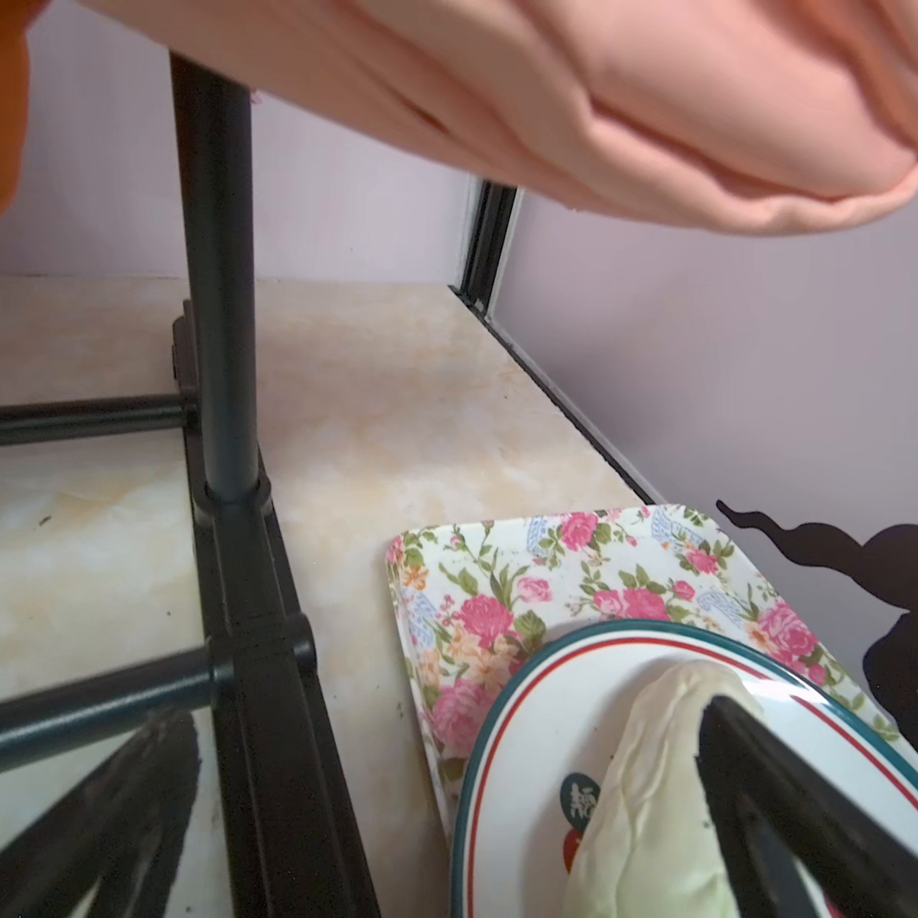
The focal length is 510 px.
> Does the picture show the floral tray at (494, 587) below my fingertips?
No.
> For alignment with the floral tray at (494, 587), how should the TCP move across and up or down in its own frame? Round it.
0.02 metres right, 0.10 metres down.
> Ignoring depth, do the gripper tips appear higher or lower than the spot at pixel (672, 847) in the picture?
Higher.
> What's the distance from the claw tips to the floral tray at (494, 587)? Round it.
Approximately 0.18 metres.
